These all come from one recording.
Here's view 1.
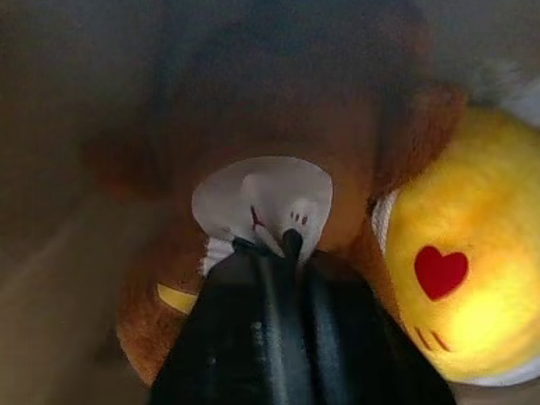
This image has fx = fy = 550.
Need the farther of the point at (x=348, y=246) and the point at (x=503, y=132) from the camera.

the point at (x=503, y=132)

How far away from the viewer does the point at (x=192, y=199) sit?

0.099 m

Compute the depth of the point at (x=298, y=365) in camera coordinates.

0.066 m

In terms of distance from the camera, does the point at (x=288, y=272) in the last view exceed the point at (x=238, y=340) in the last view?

yes

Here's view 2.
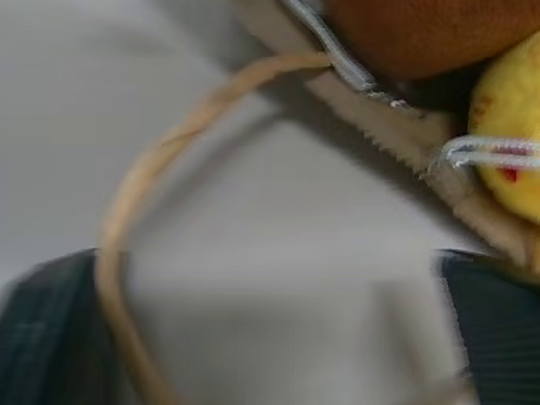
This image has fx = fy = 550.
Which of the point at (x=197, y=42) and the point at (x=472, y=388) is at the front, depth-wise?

the point at (x=472, y=388)

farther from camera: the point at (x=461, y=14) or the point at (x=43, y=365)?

the point at (x=461, y=14)

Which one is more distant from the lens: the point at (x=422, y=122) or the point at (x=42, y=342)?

the point at (x=422, y=122)

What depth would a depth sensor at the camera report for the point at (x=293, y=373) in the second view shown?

0.101 m

